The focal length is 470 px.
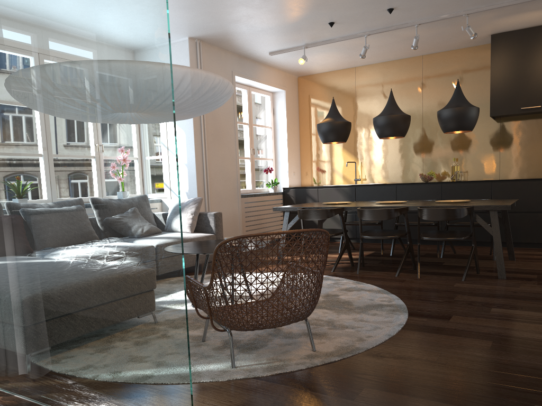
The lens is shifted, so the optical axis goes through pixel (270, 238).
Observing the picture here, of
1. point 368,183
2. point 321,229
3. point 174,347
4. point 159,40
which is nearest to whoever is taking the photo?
point 159,40

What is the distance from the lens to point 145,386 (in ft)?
5.70

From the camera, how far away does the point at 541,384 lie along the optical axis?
212 cm

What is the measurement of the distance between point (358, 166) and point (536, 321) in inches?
200

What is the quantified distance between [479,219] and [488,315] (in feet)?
4.89

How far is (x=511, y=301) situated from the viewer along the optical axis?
352 centimetres

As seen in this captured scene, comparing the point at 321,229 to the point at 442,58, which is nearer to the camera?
the point at 321,229

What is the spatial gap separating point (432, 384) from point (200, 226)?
378cm

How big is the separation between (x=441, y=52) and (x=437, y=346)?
5.65m

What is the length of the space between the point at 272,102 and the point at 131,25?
21.6 ft

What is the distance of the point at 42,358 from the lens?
6.80 feet

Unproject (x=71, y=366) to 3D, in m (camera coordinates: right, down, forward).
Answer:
(-0.84, 0.54, 1.96)

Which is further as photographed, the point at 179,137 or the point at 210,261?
the point at 179,137

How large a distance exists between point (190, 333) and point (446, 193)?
4670 millimetres

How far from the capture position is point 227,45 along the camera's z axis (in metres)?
6.17

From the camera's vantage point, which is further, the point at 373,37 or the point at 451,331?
the point at 373,37

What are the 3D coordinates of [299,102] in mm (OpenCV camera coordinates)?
(505, -2373, 8196)

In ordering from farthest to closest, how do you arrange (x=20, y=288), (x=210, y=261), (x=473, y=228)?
(x=210, y=261) → (x=473, y=228) → (x=20, y=288)

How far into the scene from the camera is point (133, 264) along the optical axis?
5.56ft

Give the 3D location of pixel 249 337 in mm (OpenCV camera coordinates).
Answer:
(-136, 618, 2905)

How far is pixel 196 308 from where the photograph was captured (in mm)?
2696

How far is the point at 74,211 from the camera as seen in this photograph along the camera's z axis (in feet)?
6.01

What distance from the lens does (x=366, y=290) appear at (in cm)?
403
